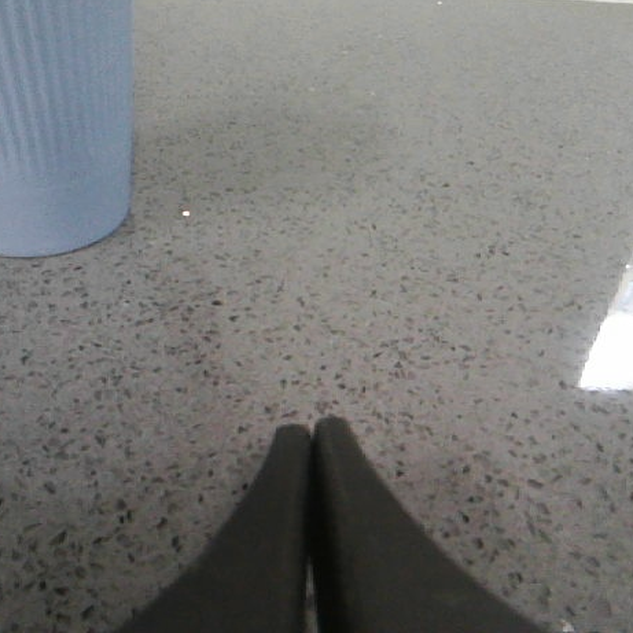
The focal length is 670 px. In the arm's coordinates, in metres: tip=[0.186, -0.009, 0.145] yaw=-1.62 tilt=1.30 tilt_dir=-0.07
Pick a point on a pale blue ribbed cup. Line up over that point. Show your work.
Pale blue ribbed cup: at (15, 105)
Where the gripper would land: (314, 569)
Offset right in the picture ≈ -0.077 m
Offset up in the picture ≈ 0.096 m
Picture right, in the arm's axes = (cos(yaw), sin(yaw)) = (cos(-1.62), sin(-1.62)) = (-0.049, -0.999)
Picture up, in the arm's axes = (-sin(yaw), cos(yaw)) = (0.999, -0.049)
Move = offset right × picture right + offset up × picture up = -0.077 × (-0.049, -0.999) + 0.096 × (0.999, -0.049) = (0.100, 0.072) m
Goal = tip + move = (0.186, -0.009) + (0.100, 0.072) = (0.286, 0.063) m
Distance to move = √(0.100² + 0.072²) = 0.123 m
Lined up before moving (within 0.02 m)? 0.123 ≥ 0.02, so no
